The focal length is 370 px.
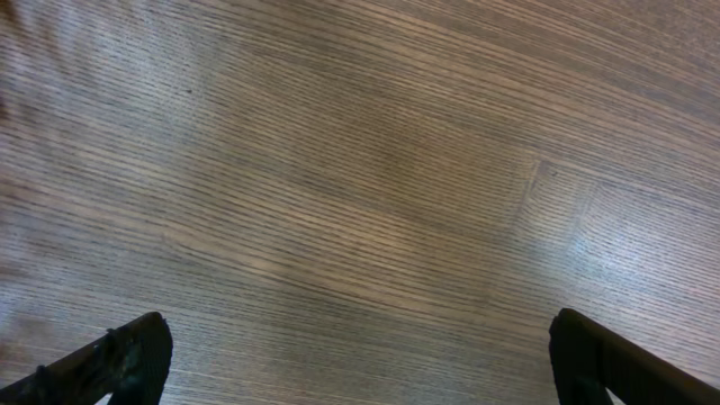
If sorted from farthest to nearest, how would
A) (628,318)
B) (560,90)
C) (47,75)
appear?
(628,318)
(560,90)
(47,75)

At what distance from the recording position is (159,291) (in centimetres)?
17.3

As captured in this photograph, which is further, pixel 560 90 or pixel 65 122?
pixel 560 90

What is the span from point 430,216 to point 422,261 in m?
0.02

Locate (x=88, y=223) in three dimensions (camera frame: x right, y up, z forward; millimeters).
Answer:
(-123, -9, 164)

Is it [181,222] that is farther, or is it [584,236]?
[584,236]

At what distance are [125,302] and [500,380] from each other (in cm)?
20.0

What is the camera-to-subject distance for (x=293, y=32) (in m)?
0.17

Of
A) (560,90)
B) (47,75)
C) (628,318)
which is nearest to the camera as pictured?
(47,75)

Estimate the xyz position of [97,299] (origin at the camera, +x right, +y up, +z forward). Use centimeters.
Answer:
(-12.3, -4.5, 16.9)

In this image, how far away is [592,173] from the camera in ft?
0.64

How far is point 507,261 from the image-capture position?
195 mm

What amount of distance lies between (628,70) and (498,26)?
0.07 metres

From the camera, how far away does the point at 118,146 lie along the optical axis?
0.16 metres

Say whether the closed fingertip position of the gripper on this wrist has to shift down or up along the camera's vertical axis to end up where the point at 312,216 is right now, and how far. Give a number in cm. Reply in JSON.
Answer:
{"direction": "up", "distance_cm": 2.8}

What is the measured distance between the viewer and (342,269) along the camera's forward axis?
18.3 centimetres

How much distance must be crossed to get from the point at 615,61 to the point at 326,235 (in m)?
0.17

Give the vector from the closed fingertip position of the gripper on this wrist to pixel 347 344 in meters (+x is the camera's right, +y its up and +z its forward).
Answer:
(-0.005, -0.039, 0.094)

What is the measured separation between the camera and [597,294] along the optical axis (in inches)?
8.06

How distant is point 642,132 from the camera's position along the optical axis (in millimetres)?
195

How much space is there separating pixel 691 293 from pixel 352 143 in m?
0.22

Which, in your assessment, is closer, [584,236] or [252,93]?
[252,93]

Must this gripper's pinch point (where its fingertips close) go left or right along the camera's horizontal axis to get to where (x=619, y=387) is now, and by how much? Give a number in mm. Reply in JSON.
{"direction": "right", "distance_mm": 49}

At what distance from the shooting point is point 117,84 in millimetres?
159

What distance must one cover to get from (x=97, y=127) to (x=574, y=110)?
0.23 meters

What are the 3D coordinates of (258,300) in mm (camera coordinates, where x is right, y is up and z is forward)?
(-50, -48, 180)

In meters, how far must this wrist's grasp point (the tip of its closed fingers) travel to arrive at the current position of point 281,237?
0.09
